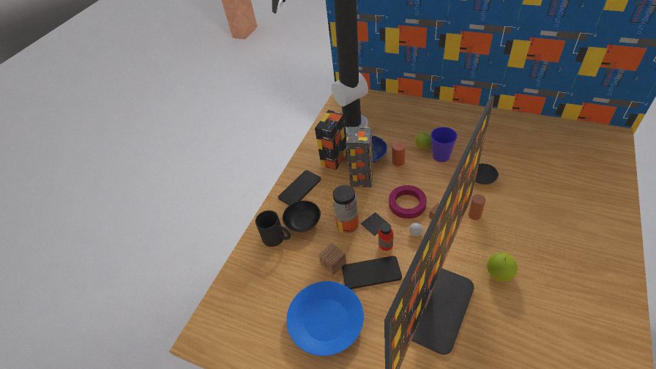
Please compute the straight-line distance between the cylinder at pixel [398, 154] and the cube at pixel [332, 258]. In m, please. Answer: 0.44
What's the camera depth reading for the cube at pixel [332, 258] (m)? Answer: 1.14
Find the depth of the cylinder at pixel [398, 154]. In m, please. Answer: 1.37
